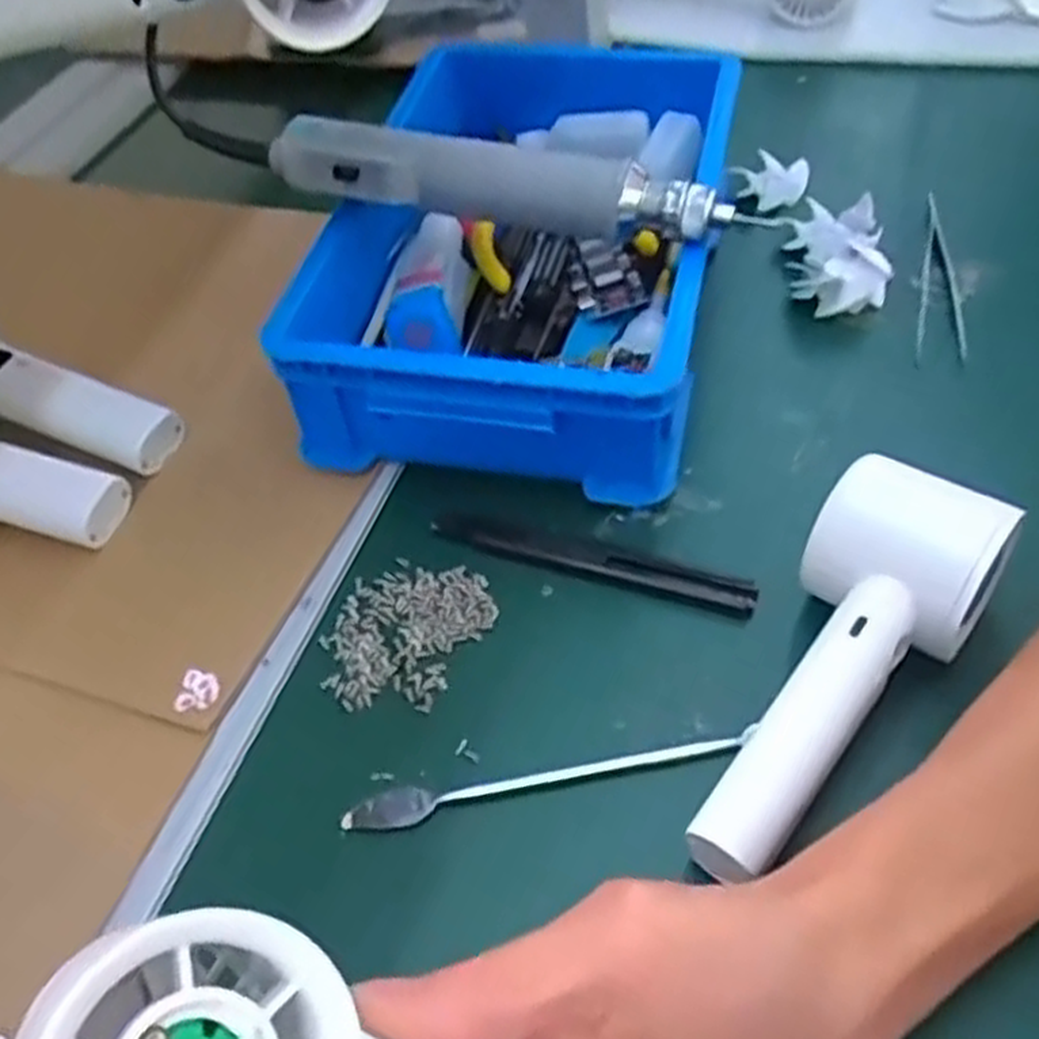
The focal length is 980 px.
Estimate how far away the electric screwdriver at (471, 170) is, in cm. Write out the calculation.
Opposite edges: (268, 152), (732, 217)
True span across the view ≈ 19.7 cm
Apparent span = √((732 - 268)² + (217 - 152)²) = 469 px
Depth = focal length · true span / apparent span = 980 · 19.7 / 469 = 41.2 cm
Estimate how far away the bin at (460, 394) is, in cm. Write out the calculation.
Opposite edges: (261, 331), (696, 328)
True span across the view ≈ 21.1 cm
Apparent span = √((696 - 261)² + (331 - 328)²) = 435 px
Depth = focal length · true span / apparent span = 980 · 21.1 / 435 = 47.5 cm
